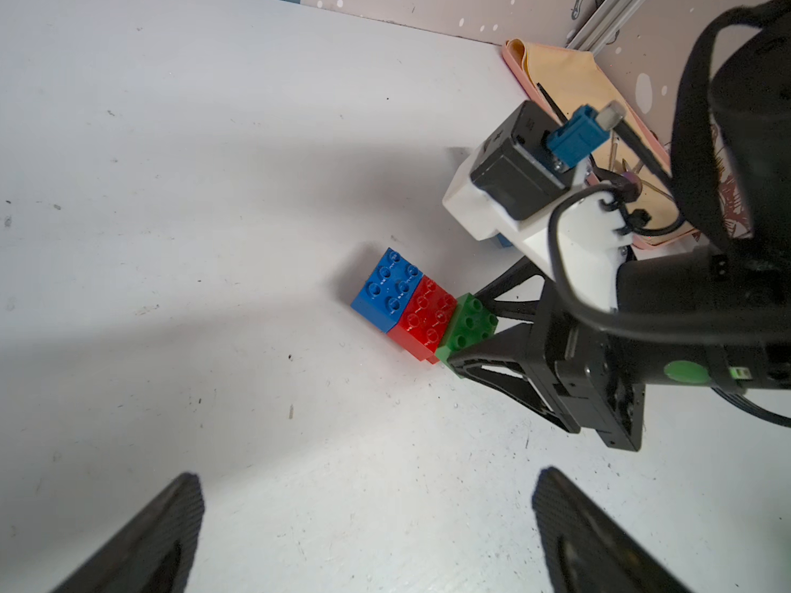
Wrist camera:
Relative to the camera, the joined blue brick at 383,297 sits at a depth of 26 centimetres.
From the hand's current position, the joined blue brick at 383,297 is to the right.
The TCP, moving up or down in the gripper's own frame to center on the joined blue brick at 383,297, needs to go 4 centimetres down.
